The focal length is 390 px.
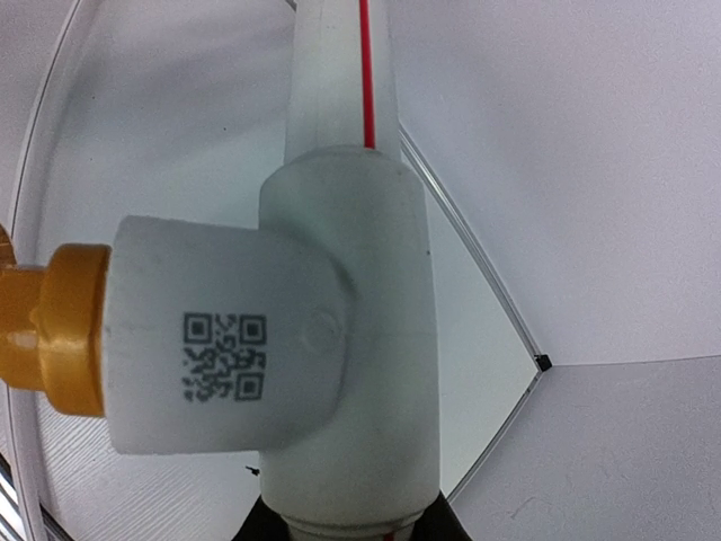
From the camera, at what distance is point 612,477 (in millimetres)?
389

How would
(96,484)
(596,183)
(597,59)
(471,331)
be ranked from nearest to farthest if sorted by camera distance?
(96,484) < (597,59) < (596,183) < (471,331)

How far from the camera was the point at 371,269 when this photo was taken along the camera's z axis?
0.059 m

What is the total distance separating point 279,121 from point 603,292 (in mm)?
556

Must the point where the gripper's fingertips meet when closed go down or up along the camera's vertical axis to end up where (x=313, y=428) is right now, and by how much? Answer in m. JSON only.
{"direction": "up", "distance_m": 0.029}

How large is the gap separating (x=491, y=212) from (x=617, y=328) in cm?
29.3

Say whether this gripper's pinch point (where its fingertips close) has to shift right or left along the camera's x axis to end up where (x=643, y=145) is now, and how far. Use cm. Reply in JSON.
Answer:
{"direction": "right", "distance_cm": 35.8}

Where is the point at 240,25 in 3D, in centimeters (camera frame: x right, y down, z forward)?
(-17.8, -39.3, 51.7)

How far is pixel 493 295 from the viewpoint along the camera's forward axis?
646 mm

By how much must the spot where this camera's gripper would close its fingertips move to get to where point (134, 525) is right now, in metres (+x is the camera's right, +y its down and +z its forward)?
(-0.250, 0.238, 0.235)

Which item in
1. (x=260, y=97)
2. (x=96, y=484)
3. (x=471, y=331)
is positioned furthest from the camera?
(x=471, y=331)

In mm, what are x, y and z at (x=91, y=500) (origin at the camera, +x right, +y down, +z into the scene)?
(-291, 256, 313)

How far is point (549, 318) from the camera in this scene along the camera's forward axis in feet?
2.096

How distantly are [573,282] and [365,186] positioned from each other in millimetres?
616

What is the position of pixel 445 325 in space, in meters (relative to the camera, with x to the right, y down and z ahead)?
(0.143, 0.082, 0.582)

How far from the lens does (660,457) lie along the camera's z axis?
1.167ft

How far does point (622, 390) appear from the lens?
1.663ft

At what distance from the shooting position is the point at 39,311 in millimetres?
40

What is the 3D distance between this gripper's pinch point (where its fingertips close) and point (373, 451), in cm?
4.8

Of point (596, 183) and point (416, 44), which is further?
point (416, 44)

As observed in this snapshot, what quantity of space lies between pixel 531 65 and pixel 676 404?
51.6cm

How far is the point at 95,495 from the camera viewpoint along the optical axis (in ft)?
1.041

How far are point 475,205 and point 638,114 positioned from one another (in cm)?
31.6

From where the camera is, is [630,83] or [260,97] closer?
[630,83]

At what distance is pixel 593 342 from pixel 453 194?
36.4cm

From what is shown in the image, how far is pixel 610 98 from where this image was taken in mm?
371

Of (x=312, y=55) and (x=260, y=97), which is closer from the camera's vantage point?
(x=312, y=55)
